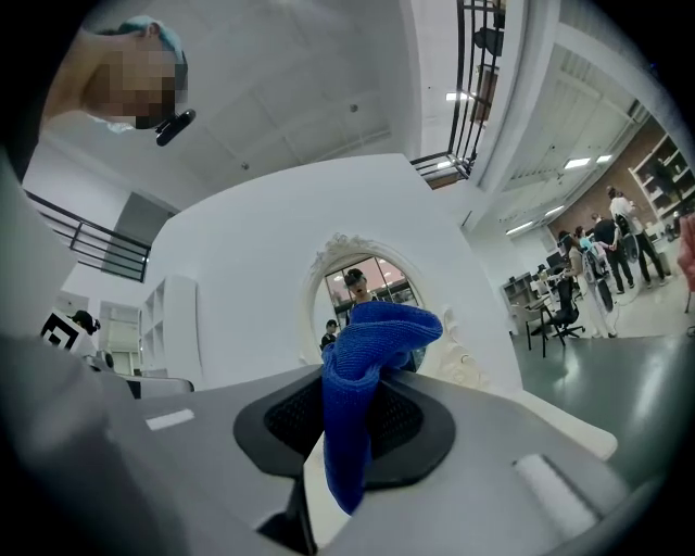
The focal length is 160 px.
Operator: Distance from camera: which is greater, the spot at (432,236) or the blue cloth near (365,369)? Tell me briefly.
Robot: That would be the spot at (432,236).
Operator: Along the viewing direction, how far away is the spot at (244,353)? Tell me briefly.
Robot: It's about 75.8 cm away.
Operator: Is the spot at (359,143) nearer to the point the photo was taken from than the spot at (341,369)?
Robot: No.
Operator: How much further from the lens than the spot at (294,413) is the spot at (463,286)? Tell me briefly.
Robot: Looks like 48.6 cm.
